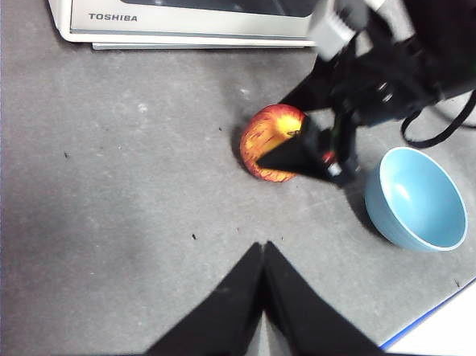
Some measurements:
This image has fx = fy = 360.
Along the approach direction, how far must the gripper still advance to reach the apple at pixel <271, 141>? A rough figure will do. 22 cm
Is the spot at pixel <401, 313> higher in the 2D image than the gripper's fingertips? no
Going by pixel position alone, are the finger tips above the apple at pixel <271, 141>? no
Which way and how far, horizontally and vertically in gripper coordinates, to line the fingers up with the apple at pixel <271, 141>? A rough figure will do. 1 cm to the right; 3 cm down
